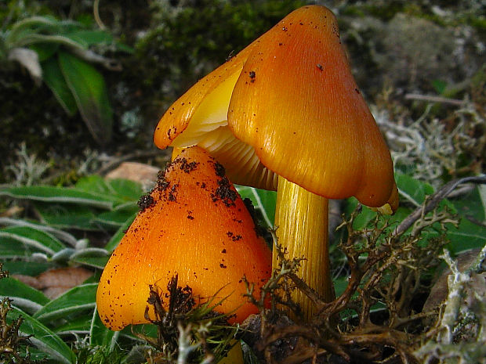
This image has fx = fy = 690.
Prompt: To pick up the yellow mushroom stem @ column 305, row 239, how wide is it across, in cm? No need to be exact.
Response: approximately 1 centimetre

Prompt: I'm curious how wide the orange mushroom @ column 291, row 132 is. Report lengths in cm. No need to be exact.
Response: approximately 5 centimetres

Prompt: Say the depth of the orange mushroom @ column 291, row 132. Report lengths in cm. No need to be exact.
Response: approximately 11 centimetres

